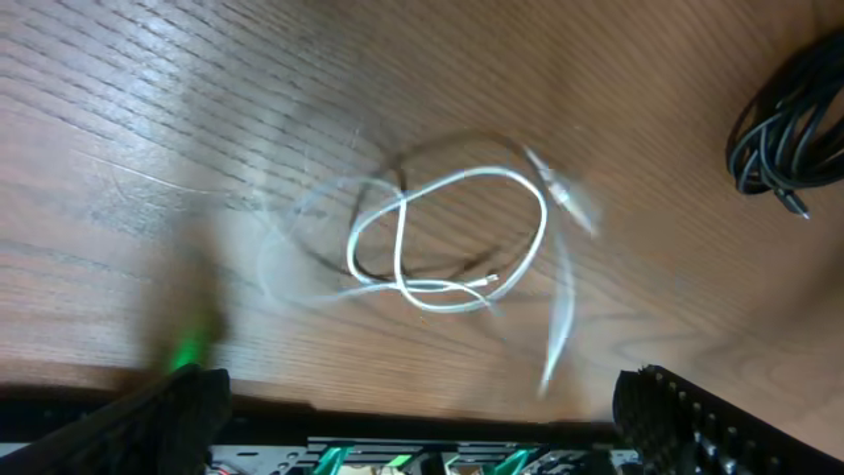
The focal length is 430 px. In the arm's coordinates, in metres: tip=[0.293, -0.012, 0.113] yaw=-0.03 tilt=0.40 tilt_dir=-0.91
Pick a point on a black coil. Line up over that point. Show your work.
Black coil: at (785, 126)
Where the gripper would land: (349, 121)
Error right in the picture ≈ 0.222 m
Error up in the picture ≈ -0.018 m
Picture right, in the arm's axes = (cos(yaw), sin(yaw)) = (cos(-0.03), sin(-0.03)) = (1.000, -0.030)
Picture up, in the arm's axes = (-sin(yaw), cos(yaw)) = (0.030, 1.000)
Move = error right × picture right + error up × picture up = 0.222 × (1.000, -0.030) + (-0.018) × (0.030, 1.000) = (0.221, -0.025) m
New position = tip + move = (0.293, -0.012) + (0.221, -0.025) = (0.514, -0.037) m
Length of the move = √(0.221² + (-0.025)²) = 0.222 m
Lined up already (within 0.02 m)? 0.222 ≥ 0.02, so no
